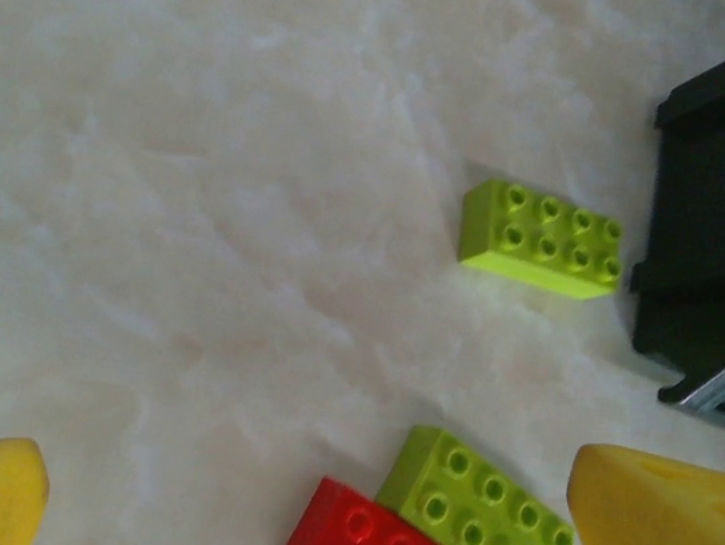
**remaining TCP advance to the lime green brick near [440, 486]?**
53mm

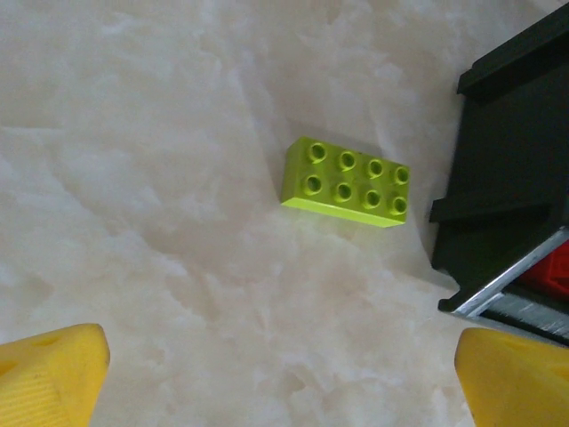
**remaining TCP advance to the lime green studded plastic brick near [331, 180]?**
91mm

